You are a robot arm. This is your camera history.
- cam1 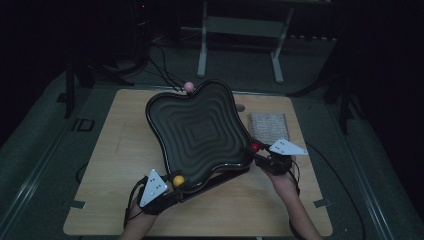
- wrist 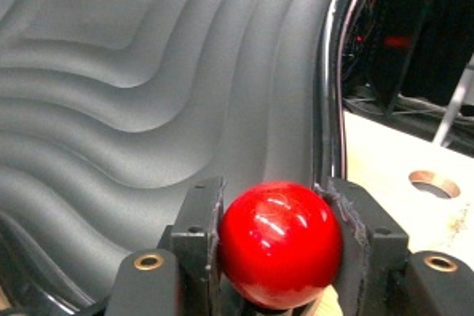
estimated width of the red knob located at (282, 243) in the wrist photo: 3.2 cm
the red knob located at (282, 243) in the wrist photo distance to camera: 8.3 cm
